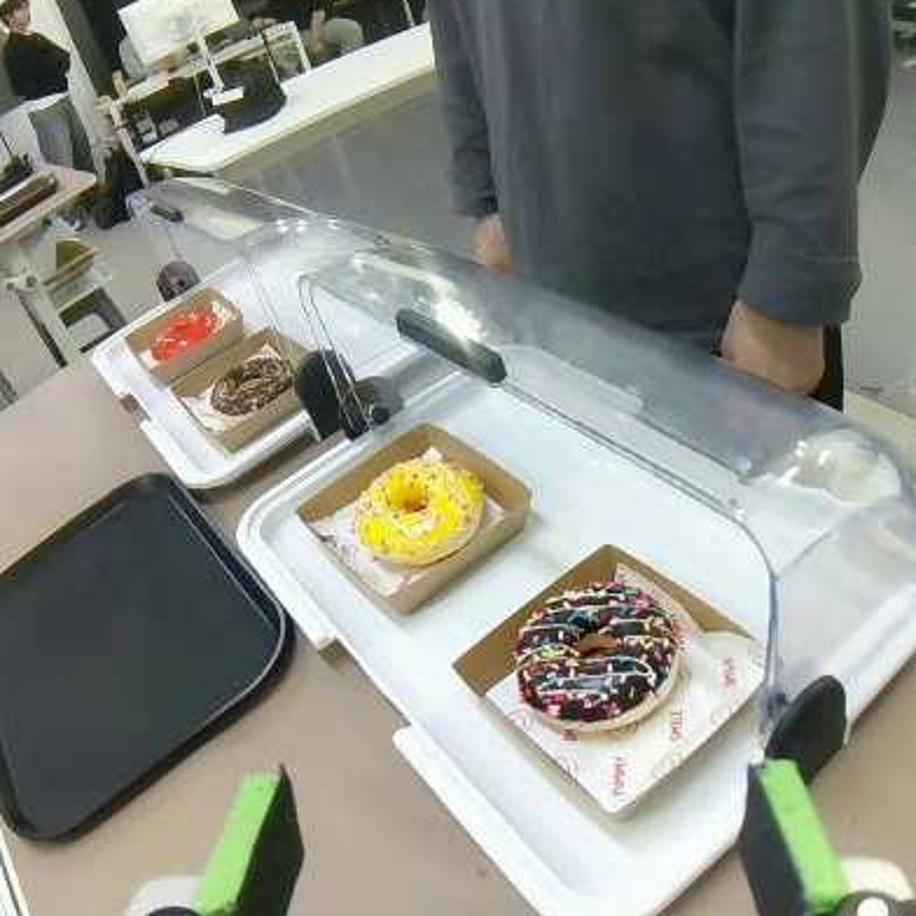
To place the chocolate donut @ column 597, row 653 at the yellow donut @ column 421, row 508, the robot would have to move it horizontally to the left in the image.
Since the yellow donut @ column 421, row 508 won't move, the black tray @ column 129, row 634 must go to the right in the image to meet it.
The answer for where the chocolate donut @ column 597, row 653 is vertically in the image relative to the yellow donut @ column 421, row 508 is down.
